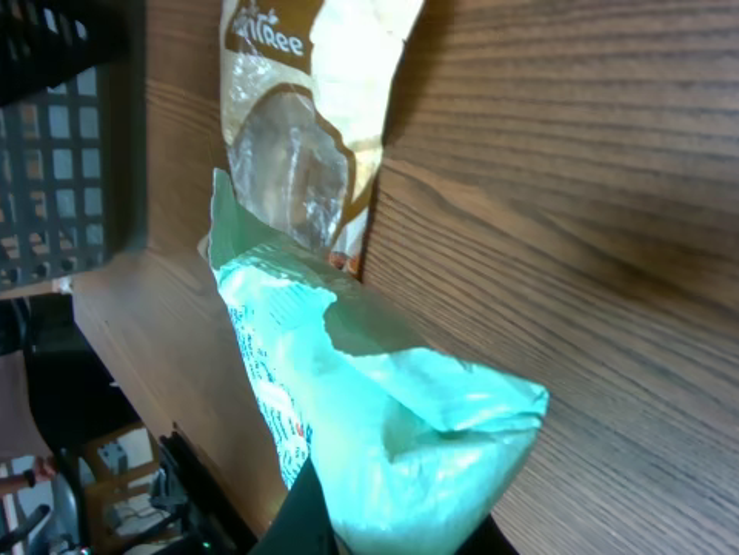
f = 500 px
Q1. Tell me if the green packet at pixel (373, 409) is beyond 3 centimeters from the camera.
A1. yep

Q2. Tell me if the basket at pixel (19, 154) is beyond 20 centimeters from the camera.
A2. yep

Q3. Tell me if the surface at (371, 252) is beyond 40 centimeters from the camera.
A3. nope

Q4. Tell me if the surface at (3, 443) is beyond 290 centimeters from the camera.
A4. nope

